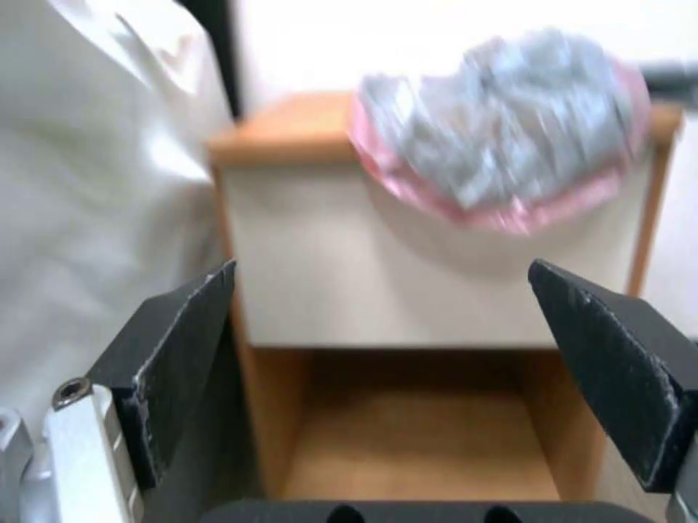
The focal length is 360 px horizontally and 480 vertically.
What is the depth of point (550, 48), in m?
0.284
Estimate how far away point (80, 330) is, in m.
0.190
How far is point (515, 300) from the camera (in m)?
0.314
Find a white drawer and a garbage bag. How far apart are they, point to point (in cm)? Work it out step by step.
White drawer: at (345, 267), depth ≈ 32.2 cm
Garbage bag: at (512, 144), depth ≈ 24.1 cm
Gap in the image plane ≈ 13.2 cm
Depth gap = 32.2 − 24.1 = 8.1 cm
Straight-line distance = √(gap in the image plane² + depth gap²) = √(13.2² + 8.1²) = 15.5 cm
